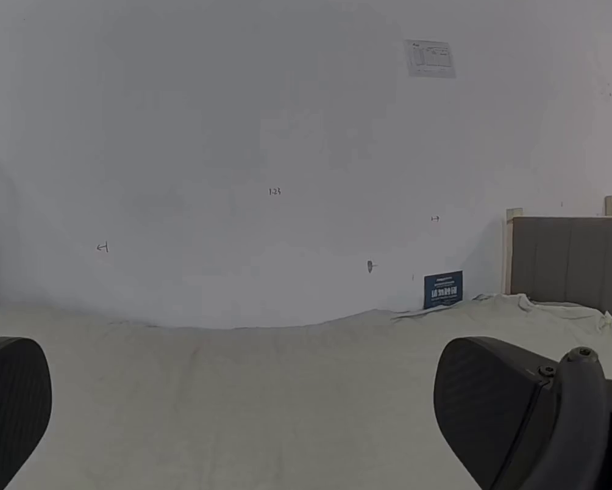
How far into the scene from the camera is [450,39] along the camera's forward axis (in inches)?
48.59

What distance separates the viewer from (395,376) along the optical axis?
77.4cm

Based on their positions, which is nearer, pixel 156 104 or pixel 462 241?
pixel 156 104

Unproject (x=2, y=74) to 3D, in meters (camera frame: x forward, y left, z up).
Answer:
(0.971, 1.327, 0.691)

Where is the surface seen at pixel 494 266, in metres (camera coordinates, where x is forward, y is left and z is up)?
(1.365, -0.803, -0.125)

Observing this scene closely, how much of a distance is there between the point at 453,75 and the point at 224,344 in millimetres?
1321

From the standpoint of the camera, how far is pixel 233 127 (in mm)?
1153

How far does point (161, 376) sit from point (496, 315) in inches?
40.10

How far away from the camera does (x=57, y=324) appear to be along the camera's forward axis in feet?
3.132

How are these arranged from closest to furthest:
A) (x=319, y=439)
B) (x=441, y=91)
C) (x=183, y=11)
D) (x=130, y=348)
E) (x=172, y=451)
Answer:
(x=172, y=451)
(x=319, y=439)
(x=130, y=348)
(x=183, y=11)
(x=441, y=91)

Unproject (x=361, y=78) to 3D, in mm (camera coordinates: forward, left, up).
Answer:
(1198, -230, 614)

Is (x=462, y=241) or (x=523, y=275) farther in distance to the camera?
(x=462, y=241)

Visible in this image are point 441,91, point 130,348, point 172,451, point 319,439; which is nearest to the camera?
point 172,451

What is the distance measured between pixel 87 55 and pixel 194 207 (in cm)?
77.6

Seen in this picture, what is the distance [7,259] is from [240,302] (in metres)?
1.005

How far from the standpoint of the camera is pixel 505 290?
1.314 meters

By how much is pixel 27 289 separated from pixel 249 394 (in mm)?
1079

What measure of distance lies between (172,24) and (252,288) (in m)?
1.059

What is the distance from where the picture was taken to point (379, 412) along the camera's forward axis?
25.14 inches

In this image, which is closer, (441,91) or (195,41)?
(195,41)

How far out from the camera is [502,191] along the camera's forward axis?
133.7cm

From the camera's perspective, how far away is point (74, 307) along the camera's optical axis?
44.94 inches

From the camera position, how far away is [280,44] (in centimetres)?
113.9
